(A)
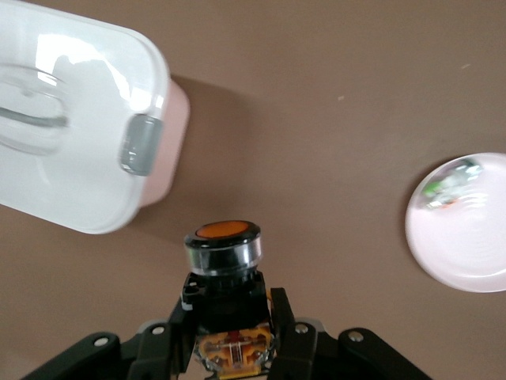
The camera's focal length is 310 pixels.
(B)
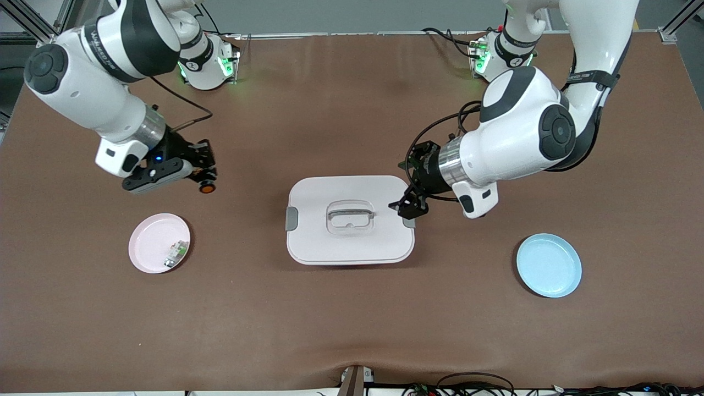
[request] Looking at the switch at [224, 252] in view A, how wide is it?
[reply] 3.3 cm
